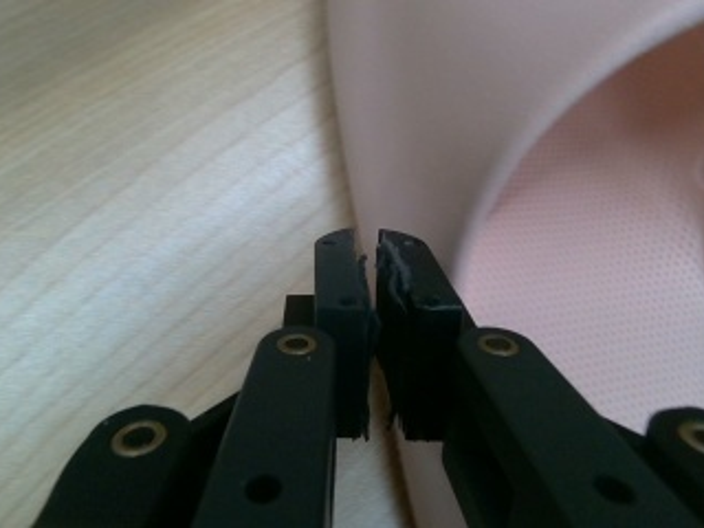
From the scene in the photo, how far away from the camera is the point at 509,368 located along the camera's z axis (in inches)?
2.77

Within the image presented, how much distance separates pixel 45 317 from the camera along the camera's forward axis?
0.356 ft

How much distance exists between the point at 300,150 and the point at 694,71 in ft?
0.443

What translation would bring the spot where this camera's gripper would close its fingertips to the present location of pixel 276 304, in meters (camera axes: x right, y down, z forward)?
(-0.022, 0.003, 0.010)

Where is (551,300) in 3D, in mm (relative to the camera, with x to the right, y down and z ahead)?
(56, 10, 138)

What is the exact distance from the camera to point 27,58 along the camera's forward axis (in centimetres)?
11.9

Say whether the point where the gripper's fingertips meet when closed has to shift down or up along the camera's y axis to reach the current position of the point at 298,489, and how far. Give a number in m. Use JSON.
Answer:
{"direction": "down", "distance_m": 0.016}

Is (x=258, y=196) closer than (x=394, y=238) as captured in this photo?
No

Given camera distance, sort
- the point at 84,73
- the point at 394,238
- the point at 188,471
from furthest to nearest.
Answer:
the point at 84,73, the point at 394,238, the point at 188,471

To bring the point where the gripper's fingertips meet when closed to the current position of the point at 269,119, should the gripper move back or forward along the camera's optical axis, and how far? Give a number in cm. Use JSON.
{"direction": "forward", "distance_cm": 2.0}

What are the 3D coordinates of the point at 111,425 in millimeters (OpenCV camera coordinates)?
(-31, 21, 60)

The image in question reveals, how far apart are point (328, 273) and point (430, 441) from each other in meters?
0.035

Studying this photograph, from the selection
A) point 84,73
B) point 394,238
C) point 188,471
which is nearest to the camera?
point 188,471

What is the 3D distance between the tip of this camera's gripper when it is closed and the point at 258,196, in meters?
0.040

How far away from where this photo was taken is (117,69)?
0.410 feet

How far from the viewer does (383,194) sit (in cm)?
11.7

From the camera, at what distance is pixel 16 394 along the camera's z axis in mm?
104

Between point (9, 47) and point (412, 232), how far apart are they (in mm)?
115

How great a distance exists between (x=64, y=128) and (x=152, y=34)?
0.120 ft

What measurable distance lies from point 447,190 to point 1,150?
10.9 cm

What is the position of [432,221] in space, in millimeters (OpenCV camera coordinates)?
(18, -10, 108)

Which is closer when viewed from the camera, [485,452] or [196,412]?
[485,452]

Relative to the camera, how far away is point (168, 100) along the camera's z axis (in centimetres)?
12.7

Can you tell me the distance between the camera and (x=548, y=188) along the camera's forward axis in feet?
0.491

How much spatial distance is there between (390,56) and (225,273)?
0.221ft

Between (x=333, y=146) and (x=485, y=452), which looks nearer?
(x=485, y=452)

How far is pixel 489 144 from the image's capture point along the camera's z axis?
0.318 ft
